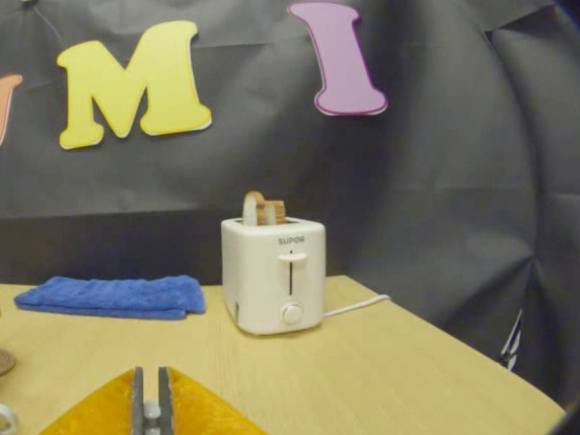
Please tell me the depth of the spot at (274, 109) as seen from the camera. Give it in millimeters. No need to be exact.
612 mm
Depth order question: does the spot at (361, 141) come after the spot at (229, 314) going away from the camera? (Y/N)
Y
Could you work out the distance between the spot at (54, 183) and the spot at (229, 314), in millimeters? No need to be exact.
512 mm
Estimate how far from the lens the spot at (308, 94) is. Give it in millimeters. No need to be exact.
611 mm
